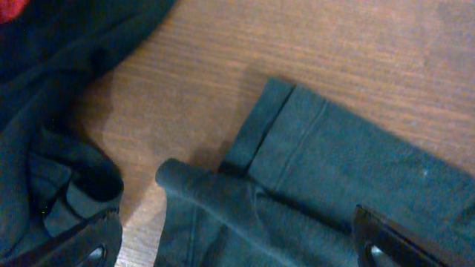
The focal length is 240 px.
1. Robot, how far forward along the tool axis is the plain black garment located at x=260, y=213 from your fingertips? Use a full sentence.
Along where the gripper points, the separation between its tips and the plain black garment located at x=260, y=213 is 0.042 m.
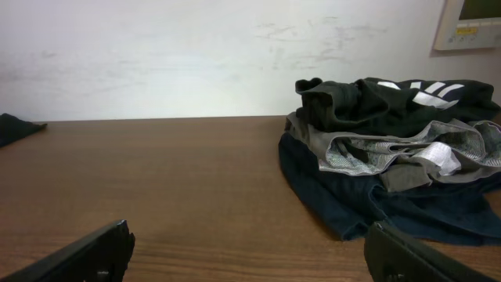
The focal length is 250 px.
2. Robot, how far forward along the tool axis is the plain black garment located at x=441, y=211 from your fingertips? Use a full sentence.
Along where the gripper points, the separation between its tips and the plain black garment located at x=441, y=211 is 0.165 m.
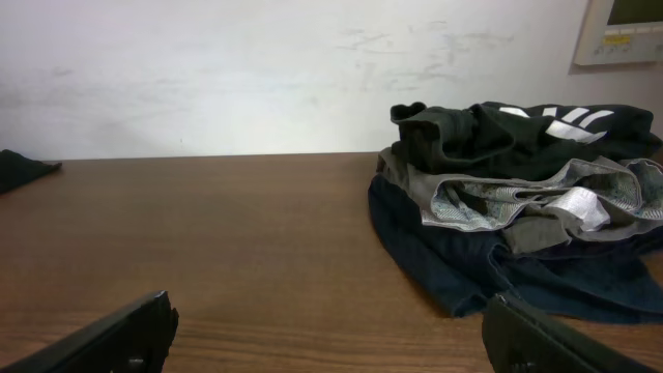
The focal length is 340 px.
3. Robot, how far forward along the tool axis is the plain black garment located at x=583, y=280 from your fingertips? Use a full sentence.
Along where the gripper points, the separation between its tips and the plain black garment located at x=583, y=280 is 0.163 m.
